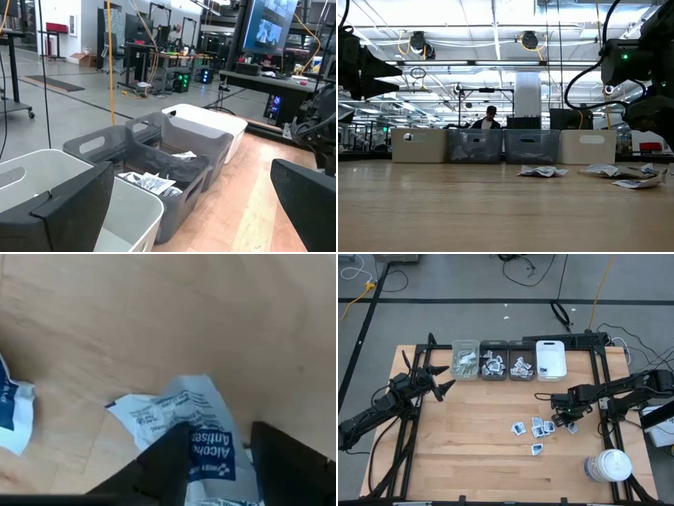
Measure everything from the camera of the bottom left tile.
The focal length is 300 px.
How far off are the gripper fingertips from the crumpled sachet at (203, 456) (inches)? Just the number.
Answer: 0.4
